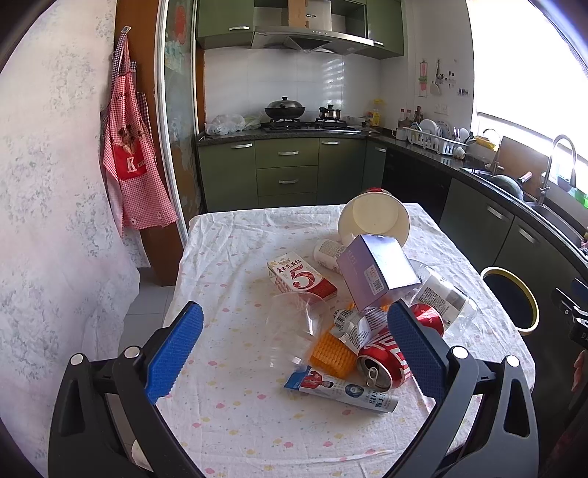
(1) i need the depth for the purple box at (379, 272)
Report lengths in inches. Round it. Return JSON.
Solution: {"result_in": 9}
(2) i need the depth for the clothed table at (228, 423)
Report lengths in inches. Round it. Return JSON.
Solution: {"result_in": 7}
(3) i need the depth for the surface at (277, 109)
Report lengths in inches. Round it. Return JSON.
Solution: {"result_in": 59}
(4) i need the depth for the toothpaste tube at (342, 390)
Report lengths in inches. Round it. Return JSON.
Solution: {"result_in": 8}
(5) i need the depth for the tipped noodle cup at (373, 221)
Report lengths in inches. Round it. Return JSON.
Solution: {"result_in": 15}
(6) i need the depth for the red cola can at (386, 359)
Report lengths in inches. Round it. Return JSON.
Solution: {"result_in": 8}
